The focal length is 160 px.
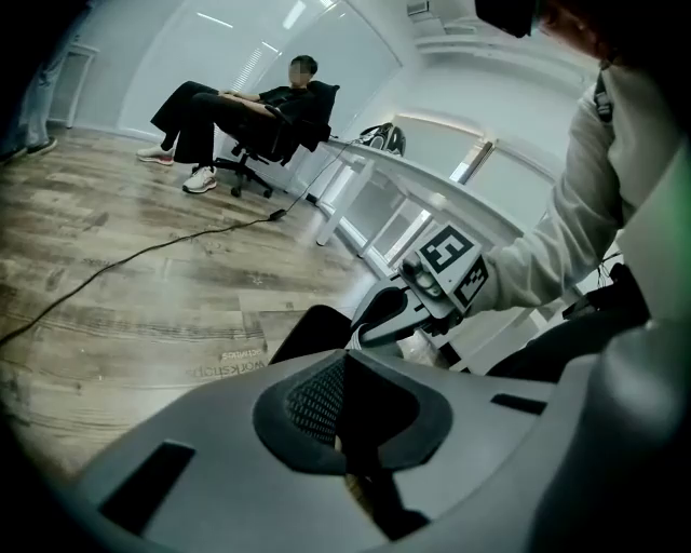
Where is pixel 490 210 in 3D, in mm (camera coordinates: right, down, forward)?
(543, -249, 466)

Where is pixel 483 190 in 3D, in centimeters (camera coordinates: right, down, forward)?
(114.7, -71.7, 102.8)

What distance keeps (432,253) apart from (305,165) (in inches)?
79.23

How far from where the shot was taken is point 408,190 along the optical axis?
108.7cm

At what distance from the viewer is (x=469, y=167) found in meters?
1.09

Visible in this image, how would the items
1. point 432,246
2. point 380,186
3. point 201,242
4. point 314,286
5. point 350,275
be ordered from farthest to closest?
point 380,186, point 350,275, point 314,286, point 201,242, point 432,246

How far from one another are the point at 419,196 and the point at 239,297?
3.897ft

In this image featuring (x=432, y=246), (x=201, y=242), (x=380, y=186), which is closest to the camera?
(x=432, y=246)

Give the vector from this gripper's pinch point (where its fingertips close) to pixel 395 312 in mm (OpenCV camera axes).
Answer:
(55, -7, 89)

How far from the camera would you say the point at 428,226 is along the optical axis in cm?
116.6

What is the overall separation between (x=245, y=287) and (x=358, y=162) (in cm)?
124.9

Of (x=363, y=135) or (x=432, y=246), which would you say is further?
(x=363, y=135)

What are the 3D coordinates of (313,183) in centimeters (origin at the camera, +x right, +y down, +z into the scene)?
(-40.1, -116.6, 185.2)

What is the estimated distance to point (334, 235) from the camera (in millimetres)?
1449

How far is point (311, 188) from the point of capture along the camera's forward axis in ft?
6.18

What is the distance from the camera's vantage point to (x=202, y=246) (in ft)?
1.58

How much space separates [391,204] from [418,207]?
0.26m

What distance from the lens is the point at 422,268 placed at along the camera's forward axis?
197mm

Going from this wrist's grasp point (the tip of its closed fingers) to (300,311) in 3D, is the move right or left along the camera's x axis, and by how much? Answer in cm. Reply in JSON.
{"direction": "left", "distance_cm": 17.1}

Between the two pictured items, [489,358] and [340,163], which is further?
[340,163]

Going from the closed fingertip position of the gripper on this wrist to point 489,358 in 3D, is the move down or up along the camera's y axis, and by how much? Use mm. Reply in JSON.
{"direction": "down", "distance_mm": 484}

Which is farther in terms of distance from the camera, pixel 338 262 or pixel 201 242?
pixel 338 262

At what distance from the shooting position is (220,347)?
0.32m

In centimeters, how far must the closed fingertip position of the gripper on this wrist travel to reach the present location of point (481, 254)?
15.5

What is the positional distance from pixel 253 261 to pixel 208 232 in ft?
0.78

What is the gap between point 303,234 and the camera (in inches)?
42.76

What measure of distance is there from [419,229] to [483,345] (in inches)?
37.85
